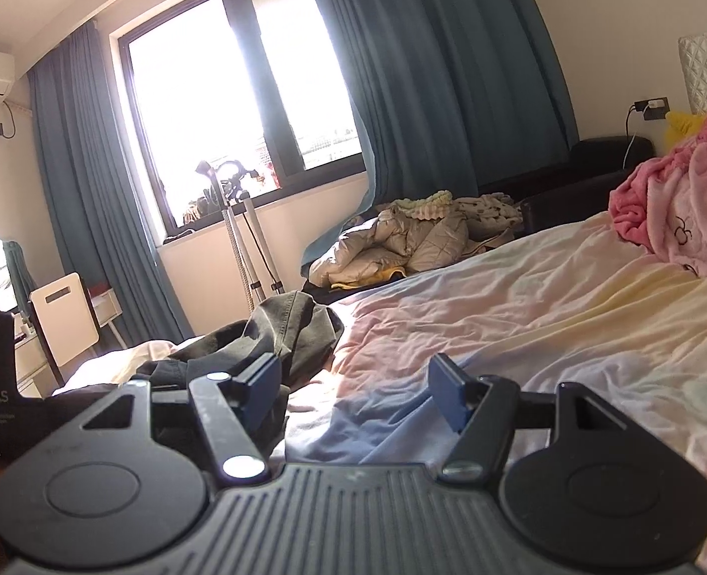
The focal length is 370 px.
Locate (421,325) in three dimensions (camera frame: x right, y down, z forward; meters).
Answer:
(0.108, 0.061, 0.588)

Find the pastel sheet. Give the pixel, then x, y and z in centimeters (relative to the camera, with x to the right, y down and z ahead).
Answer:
(536, 331), at (24.0, 5.9, 44.5)

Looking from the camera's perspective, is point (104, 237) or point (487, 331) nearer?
point (487, 331)

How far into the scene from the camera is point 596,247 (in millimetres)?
572

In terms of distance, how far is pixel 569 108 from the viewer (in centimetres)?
158.5

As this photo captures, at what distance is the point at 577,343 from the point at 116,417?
0.478 m

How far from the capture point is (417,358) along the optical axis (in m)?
0.503

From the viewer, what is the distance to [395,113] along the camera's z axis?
160.6 centimetres

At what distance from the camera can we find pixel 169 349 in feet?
2.296

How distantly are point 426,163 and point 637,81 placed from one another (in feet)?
3.563

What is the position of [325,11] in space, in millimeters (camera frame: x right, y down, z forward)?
(-136, -1336, 1444)

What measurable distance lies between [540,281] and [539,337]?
16.8 cm

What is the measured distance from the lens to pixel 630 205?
56.5 cm

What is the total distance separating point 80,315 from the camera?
4.425ft

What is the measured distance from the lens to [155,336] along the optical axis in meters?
1.917

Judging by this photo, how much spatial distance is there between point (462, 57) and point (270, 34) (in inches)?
41.66

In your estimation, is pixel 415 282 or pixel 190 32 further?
pixel 190 32
